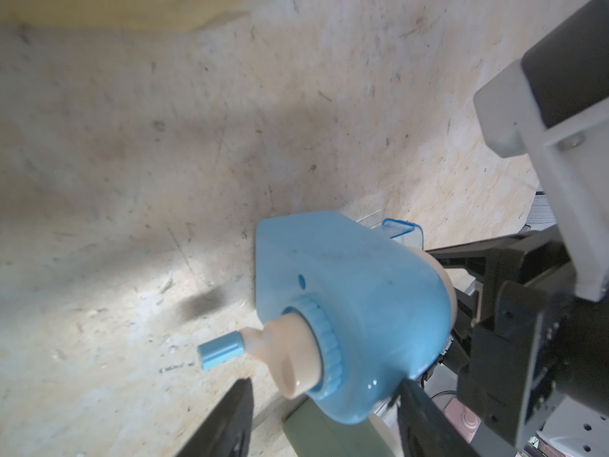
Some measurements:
camera-to-pixel <423, 33> distance - 14.6cm.
point-to-point distance pixel <423, 33>–pixel <479, 208> - 23.1cm.
pixel <479, 208> observed depth - 30.5cm.
depth offset pixel <438, 79> relative to pixel <367, 271> - 7.5cm.
